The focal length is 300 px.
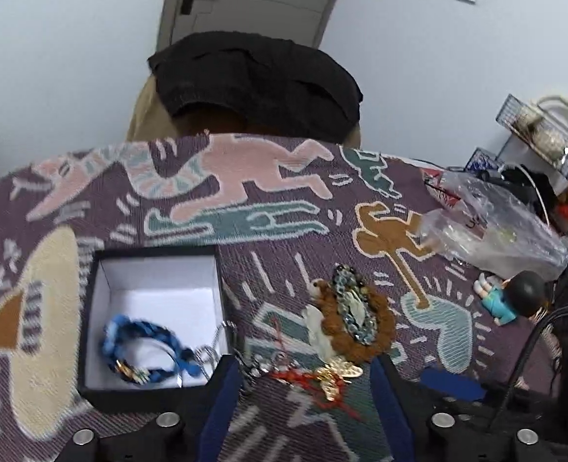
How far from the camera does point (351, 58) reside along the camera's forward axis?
132.8 centimetres

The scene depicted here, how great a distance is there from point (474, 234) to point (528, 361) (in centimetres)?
21.4

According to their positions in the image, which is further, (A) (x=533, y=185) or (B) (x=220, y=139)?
(A) (x=533, y=185)

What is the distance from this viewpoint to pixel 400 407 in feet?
0.244

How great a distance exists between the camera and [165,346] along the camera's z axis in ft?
0.717

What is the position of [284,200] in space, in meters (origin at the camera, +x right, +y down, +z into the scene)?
(0.001, -0.041, 0.405)

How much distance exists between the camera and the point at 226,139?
420 millimetres

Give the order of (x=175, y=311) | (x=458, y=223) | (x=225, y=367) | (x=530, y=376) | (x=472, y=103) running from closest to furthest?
(x=225, y=367)
(x=175, y=311)
(x=530, y=376)
(x=458, y=223)
(x=472, y=103)

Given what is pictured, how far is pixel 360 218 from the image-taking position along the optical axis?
0.415 m

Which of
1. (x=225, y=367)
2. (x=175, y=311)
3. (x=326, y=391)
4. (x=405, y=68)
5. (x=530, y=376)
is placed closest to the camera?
(x=225, y=367)

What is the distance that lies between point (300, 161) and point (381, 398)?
0.413m

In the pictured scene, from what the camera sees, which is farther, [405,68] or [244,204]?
[405,68]

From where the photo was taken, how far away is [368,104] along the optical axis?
4.204ft

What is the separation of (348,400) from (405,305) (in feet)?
0.464

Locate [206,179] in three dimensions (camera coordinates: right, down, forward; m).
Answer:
(-0.106, -0.072, 0.399)

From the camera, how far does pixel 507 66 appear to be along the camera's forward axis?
660 mm

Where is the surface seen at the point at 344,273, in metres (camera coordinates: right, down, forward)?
(0.057, 0.040, 0.276)

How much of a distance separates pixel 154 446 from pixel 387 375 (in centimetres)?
7.9

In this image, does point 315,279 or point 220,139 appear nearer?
point 315,279

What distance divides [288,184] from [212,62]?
0.332m

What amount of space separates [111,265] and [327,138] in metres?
0.525

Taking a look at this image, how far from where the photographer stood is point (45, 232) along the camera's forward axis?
10.74 inches

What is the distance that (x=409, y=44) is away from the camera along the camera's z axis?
3.284ft
